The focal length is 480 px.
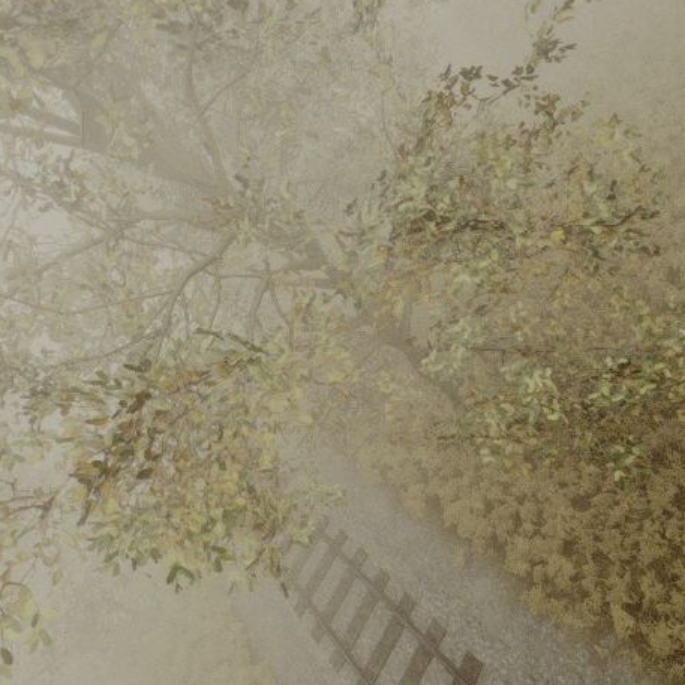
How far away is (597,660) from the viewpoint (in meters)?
8.84

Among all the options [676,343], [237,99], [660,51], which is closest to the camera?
[676,343]

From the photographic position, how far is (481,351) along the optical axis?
38.5 ft

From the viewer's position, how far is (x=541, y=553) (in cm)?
1067

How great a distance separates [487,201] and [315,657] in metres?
12.2

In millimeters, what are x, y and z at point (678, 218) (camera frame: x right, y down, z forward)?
(9470, -3531, 13065)

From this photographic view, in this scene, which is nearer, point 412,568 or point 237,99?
point 237,99

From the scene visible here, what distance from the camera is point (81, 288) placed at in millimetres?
9048

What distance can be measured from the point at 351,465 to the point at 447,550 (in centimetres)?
499

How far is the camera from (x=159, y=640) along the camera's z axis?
60.7 feet

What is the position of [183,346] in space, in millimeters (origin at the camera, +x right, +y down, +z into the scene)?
(-2217, 41, 6805)

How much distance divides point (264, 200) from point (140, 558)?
200 inches

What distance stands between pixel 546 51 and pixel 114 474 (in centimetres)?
782

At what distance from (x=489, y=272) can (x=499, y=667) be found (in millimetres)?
7841

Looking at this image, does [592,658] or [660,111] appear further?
[660,111]

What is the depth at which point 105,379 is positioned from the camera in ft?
14.5

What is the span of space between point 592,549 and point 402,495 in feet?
17.4

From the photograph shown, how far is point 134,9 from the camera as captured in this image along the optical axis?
5.66 meters

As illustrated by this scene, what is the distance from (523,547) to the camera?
10.9m

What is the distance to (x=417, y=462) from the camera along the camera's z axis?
49.0 feet

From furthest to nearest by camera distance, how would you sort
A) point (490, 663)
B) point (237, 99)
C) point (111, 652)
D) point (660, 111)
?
point (111, 652), point (660, 111), point (237, 99), point (490, 663)

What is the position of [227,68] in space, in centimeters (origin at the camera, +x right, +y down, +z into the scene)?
(-257, -617, 1049)

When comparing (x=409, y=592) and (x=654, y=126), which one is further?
(x=654, y=126)
